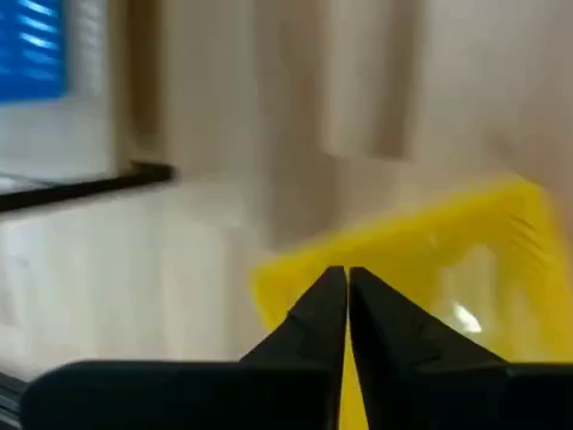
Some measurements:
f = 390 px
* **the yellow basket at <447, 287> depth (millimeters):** 186
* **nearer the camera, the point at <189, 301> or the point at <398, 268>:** point at <398, 268>
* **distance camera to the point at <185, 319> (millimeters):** 264
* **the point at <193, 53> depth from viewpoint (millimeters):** 217
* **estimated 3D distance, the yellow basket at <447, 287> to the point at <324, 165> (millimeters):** 87
